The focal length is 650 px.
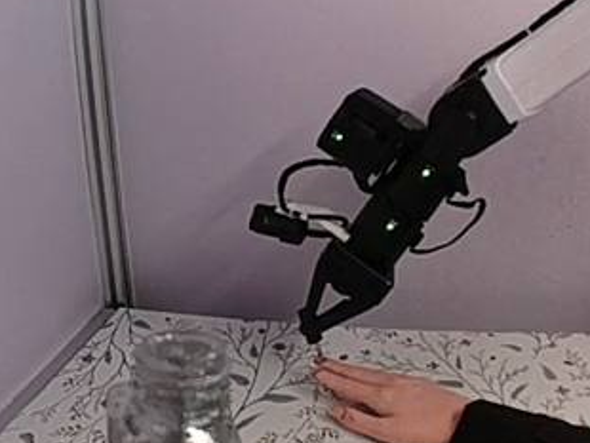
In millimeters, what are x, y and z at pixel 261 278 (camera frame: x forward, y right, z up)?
(831, -42, -73)

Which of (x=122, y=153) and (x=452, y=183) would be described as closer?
(x=452, y=183)

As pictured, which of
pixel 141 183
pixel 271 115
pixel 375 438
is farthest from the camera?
pixel 141 183

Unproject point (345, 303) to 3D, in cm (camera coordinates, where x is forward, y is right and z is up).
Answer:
(60.8, 4.8, -7.7)

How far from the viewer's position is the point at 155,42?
0.74 m

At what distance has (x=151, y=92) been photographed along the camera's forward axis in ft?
2.50

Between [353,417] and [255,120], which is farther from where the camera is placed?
[255,120]

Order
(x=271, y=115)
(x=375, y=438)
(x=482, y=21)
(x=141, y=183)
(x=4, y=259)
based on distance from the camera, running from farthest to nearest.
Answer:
(x=141, y=183) > (x=271, y=115) > (x=482, y=21) > (x=4, y=259) > (x=375, y=438)

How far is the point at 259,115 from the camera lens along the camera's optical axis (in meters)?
0.76

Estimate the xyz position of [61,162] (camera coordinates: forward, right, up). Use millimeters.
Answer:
(712, -268, 66)

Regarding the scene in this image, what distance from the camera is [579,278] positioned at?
76.1 cm

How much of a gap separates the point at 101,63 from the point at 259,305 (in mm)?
369

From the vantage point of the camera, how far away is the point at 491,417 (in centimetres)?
50.4

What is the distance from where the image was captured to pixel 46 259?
0.69m

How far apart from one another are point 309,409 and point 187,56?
42.3 centimetres

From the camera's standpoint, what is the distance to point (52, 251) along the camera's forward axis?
70.0 centimetres

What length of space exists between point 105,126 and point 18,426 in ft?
1.27

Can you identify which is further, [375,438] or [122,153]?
[122,153]

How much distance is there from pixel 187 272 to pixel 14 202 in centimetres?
28.1

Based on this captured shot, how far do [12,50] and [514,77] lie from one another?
480 mm

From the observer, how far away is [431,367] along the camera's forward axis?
0.67 meters

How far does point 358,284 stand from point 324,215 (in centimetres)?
7.3

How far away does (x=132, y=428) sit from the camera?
0.08 metres
